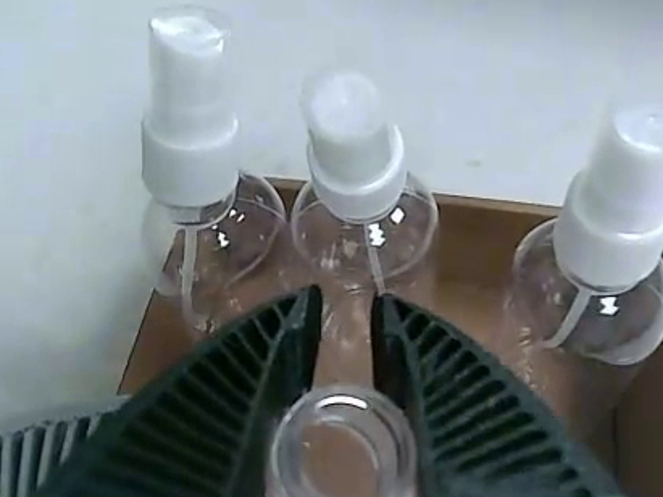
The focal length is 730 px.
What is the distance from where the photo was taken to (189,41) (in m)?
0.150

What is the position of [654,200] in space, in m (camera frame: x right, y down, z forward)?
(0.060, -0.009, 0.132)

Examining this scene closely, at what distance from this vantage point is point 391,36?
1.215 feet

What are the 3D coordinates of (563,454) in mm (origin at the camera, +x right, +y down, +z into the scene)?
(30, 27, 95)

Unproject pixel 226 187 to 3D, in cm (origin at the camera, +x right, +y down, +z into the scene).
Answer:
(-2.5, -1.4, 17.3)

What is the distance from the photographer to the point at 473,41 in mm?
365

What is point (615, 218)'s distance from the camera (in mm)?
139

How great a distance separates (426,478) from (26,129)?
0.318 meters

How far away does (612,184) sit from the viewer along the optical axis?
0.134 meters

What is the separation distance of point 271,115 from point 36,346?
0.473 feet

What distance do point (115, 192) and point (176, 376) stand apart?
9.48 inches

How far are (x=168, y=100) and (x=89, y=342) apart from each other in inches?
6.67

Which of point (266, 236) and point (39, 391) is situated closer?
point (266, 236)

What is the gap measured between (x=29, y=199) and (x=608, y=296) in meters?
0.263

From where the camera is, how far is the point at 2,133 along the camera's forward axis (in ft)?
1.163

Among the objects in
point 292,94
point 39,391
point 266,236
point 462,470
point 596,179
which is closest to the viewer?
point 462,470

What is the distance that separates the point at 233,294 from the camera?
20.4 cm

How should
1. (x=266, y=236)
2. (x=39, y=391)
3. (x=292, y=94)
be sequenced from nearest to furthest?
(x=266, y=236) < (x=39, y=391) < (x=292, y=94)

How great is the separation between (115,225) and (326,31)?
0.147 meters

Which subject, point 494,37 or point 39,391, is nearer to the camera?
point 39,391

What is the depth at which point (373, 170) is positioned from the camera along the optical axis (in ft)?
0.473

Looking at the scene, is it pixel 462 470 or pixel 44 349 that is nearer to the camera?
pixel 462 470

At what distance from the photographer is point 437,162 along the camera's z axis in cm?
33.0
